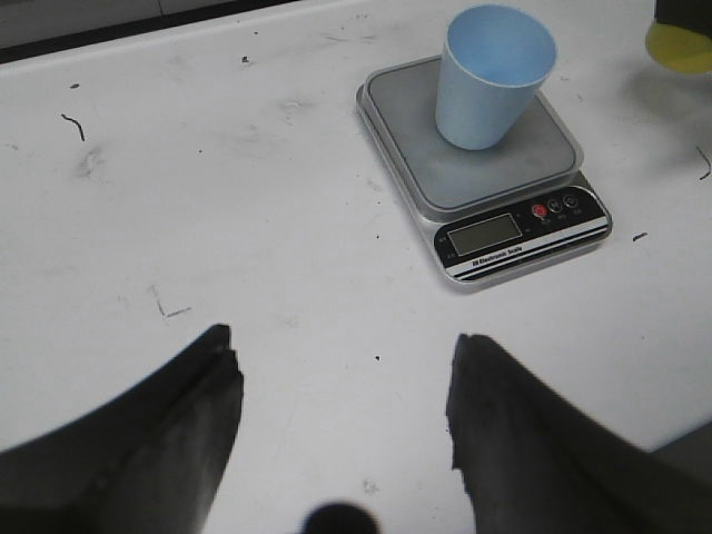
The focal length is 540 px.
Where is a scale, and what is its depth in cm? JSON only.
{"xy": [501, 211], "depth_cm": 42.1}
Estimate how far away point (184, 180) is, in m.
0.438
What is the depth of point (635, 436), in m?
0.369
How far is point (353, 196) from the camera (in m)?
0.443
